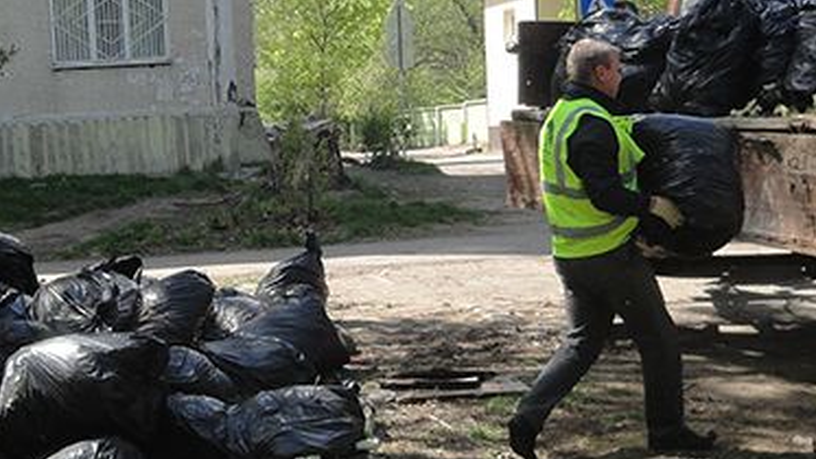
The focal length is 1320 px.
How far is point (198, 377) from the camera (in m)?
5.484
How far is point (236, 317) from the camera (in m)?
6.629
